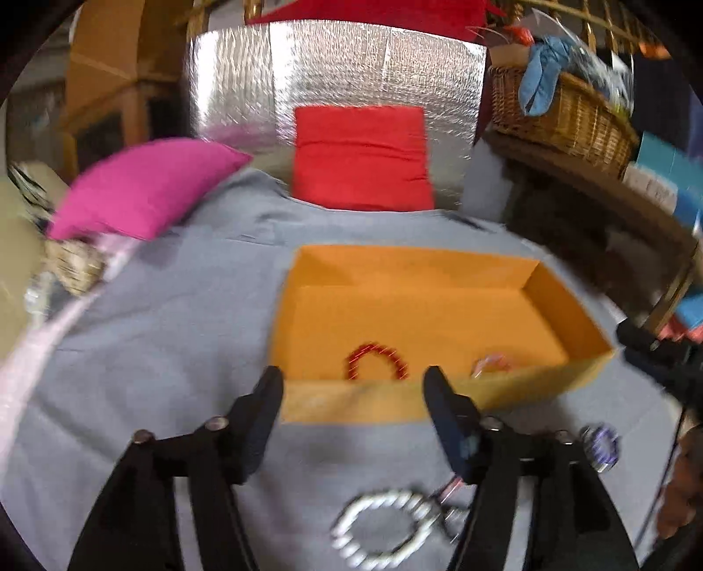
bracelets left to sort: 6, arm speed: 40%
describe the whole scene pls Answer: An open orange box sits on a grey cloth with a few beaded rings in and around it, and dark gripper parts show in the foreground. Behind it are red and pink cushions and a shiny silver sheet. A wicker basket sits on a wooden surface to the right.
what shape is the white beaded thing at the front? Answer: It's ring-shaped.
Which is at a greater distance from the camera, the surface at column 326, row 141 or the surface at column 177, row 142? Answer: the surface at column 326, row 141
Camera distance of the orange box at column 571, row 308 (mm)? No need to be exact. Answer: ~277 mm
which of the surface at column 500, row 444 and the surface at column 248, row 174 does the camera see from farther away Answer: the surface at column 248, row 174
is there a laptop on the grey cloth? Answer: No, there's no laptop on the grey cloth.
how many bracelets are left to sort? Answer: 6 bracelets
